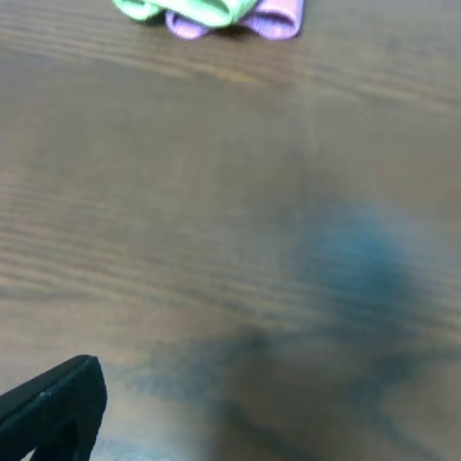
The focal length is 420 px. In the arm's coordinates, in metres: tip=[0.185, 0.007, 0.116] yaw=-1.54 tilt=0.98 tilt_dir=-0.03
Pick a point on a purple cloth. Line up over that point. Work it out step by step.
Purple cloth: pixel (272, 19)
Going straight down, the gripper lands at: (265, 428)
Gap right in the image ≈ -0.006 m
Gap up in the image ≈ 0.298 m
Image right, in the arm's axes = (cos(yaw), sin(yaw)) = (cos(-1.54), sin(-1.54)) = (0.031, -1.000)
Image up, in the arm's axes = (-sin(yaw), cos(yaw)) = (1.000, 0.031)
Move = gap right × image right + gap up × image up = -0.006 × (0.031, -1.000) + 0.298 × (1.000, 0.031) = (0.298, 0.015) m
Target = tip + move = (0.185, 0.007) + (0.298, 0.015) = (0.483, 0.022) m
Length of the move = √(0.298² + 0.015²) = 0.298 m
Already lined up (within 0.02 m)? 0.298 ≥ 0.02, so no
